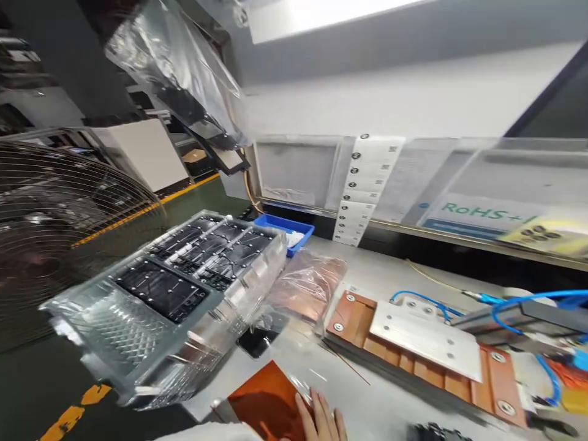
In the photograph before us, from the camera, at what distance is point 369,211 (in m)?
0.615

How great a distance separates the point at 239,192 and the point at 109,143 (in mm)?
1856

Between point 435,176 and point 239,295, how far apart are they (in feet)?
1.801

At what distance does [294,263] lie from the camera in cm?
64.9

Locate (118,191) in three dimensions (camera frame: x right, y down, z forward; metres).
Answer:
(-1.903, -0.423, 1.797)

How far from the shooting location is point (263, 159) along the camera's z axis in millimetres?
619

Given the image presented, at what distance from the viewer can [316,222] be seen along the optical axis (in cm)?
225.0

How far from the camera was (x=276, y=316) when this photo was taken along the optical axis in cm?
51.1

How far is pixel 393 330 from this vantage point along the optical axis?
1.446ft

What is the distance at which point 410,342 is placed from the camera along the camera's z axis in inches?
16.83

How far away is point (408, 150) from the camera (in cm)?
46.3

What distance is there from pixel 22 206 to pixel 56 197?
317 mm

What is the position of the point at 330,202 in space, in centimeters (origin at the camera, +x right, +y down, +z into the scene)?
(11.2, -7.7, 65.2)

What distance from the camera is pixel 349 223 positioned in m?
0.684

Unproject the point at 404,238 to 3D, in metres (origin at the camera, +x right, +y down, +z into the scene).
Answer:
(0.782, 0.171, 1.583)

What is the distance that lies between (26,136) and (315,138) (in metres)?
2.892

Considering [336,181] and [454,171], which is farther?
[336,181]

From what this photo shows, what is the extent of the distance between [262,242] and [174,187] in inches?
101.98

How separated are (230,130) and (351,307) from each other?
1.991 feet
